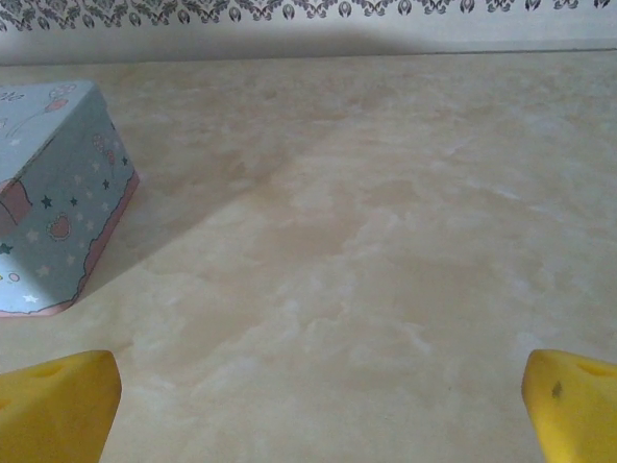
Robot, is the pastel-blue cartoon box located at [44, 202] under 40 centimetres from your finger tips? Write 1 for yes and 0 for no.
1
